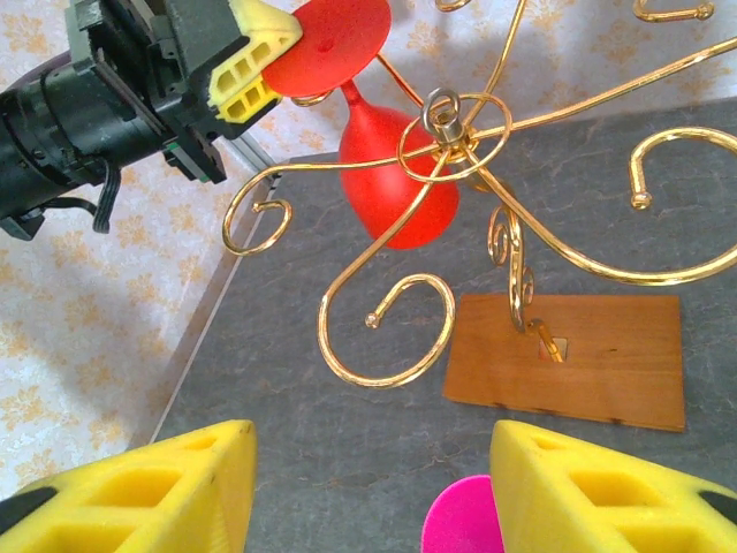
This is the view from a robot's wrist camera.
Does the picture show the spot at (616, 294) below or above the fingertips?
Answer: above
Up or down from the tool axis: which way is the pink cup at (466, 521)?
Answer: down
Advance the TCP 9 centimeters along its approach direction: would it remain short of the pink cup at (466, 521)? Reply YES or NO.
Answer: YES
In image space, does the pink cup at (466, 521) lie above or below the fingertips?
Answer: below
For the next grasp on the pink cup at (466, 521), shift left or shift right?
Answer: right
